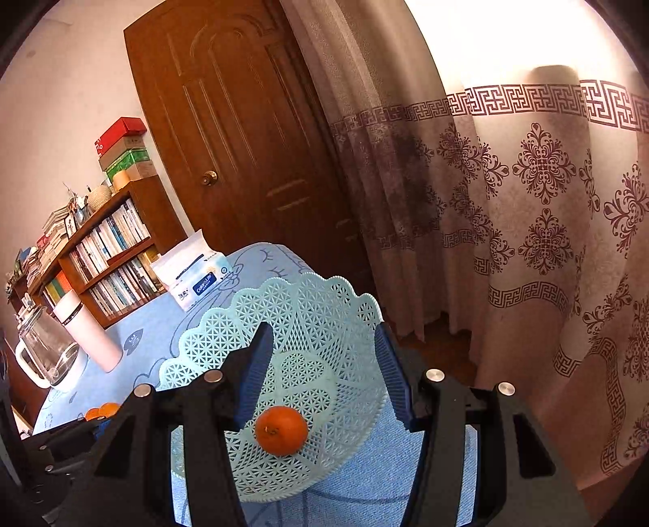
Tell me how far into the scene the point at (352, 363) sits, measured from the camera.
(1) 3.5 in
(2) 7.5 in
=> 2
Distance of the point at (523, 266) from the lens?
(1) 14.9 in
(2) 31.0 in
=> 1
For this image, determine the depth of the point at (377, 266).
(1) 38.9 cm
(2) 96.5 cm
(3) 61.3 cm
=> 2
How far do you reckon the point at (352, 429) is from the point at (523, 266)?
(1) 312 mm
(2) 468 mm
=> 2
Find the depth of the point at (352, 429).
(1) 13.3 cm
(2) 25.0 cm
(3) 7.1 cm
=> 1
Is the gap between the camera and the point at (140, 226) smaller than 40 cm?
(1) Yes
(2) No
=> 2
